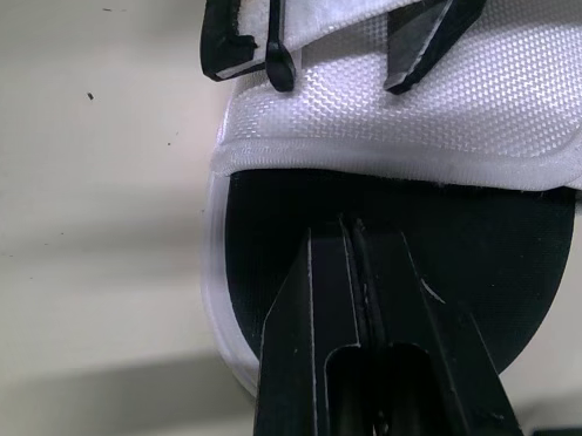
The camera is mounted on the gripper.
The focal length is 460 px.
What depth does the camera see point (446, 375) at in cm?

~5.8 cm

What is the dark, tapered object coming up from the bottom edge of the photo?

The gripper's jaws

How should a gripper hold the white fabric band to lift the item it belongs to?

Pinch the band's edge firmly

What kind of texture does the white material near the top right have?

A bumpy woven texture

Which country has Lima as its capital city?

Peru

